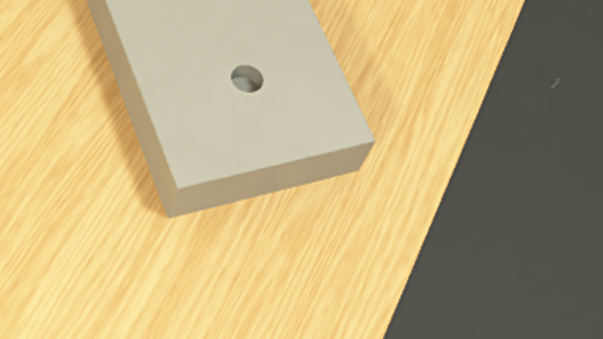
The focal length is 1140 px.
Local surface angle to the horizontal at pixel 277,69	0 deg
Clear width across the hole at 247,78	0.015 m
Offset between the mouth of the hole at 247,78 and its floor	0.010 m
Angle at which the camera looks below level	57 deg
